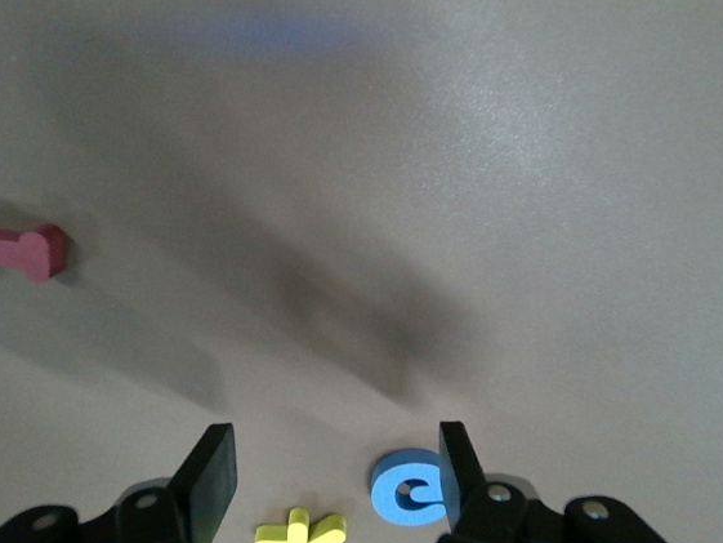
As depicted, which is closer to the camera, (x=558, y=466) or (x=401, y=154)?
(x=401, y=154)

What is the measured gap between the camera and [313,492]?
0.644 feet

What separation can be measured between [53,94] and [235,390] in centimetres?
10.9

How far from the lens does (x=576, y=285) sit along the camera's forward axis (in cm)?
16.6

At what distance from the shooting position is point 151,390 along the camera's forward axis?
17.8 cm

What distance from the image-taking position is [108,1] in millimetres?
133

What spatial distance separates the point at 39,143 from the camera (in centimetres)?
14.7

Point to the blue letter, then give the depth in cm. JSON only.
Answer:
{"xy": [409, 489], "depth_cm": 19.4}

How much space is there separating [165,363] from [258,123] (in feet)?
0.292

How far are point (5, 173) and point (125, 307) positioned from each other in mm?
53

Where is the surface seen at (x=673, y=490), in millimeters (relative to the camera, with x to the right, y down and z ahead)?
(126, 88, 199)

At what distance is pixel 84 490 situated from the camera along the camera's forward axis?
19.4 centimetres

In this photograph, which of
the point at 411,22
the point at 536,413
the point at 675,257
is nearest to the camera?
the point at 411,22

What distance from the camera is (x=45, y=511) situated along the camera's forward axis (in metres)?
0.106

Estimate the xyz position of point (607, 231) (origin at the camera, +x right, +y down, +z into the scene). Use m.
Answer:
(0.080, -0.013, 0.159)

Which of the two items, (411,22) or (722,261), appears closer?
(411,22)

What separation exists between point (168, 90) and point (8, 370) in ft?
0.373

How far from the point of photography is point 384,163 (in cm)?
15.0
